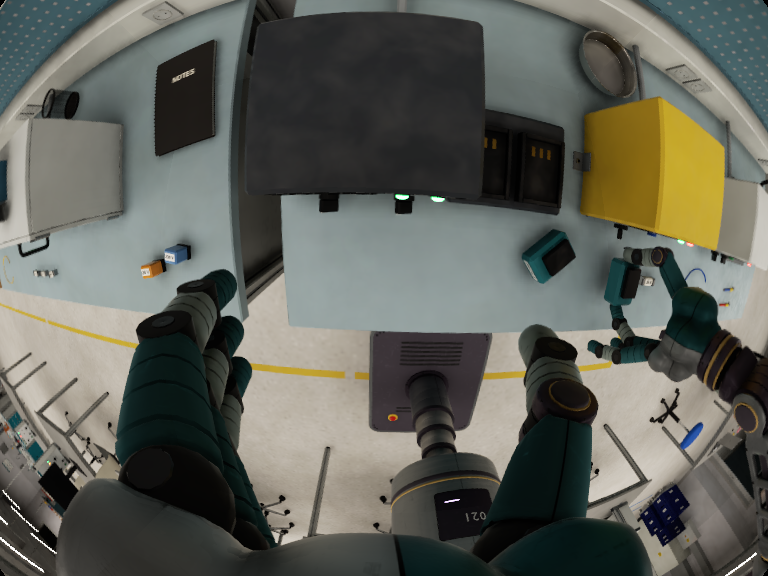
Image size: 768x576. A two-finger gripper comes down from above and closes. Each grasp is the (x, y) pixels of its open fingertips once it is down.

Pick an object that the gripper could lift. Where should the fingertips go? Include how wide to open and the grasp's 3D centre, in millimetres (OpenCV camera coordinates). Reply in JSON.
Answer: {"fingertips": [[525, 245], [546, 284]], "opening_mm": 89, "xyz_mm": [270, -40, 457]}

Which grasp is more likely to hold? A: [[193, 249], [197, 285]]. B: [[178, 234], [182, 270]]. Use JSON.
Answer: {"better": "B", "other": "misses"}

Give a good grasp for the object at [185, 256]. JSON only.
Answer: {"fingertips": [[179, 267], [181, 237]]}

